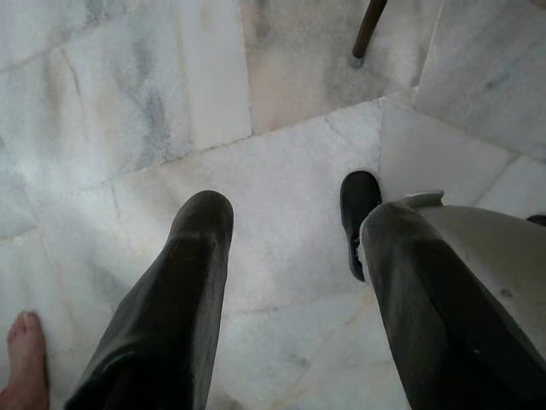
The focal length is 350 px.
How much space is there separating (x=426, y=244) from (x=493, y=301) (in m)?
0.017

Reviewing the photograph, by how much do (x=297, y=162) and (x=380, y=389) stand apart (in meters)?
0.459

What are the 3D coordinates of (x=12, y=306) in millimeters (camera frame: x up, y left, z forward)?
(-231, 592, 770)

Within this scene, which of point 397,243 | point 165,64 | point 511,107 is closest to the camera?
point 397,243

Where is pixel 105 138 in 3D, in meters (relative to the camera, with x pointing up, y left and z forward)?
(0.127, 0.338, 0.680)

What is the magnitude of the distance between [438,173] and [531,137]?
15.5 cm

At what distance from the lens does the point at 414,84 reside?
1.918 ft

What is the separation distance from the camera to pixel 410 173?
0.602 meters

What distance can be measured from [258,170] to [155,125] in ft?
0.713

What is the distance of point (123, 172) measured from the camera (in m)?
0.682

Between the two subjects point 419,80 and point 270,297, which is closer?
point 419,80

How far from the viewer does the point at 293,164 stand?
2.057ft

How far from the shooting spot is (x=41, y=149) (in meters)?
0.706

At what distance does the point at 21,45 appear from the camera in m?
0.685

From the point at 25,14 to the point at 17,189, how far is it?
34.7 cm

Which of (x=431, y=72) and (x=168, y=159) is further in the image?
(x=168, y=159)

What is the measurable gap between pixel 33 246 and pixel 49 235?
0.048 m

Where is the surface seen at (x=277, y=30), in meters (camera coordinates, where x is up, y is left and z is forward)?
(0.301, -0.002, 0.604)

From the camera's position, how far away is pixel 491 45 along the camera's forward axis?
0.563 metres

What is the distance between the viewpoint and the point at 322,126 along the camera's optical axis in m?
0.612

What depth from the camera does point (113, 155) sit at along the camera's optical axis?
2.235ft

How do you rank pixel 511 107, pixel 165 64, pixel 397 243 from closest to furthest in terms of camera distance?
pixel 397 243, pixel 511 107, pixel 165 64

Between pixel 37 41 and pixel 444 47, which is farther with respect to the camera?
pixel 37 41
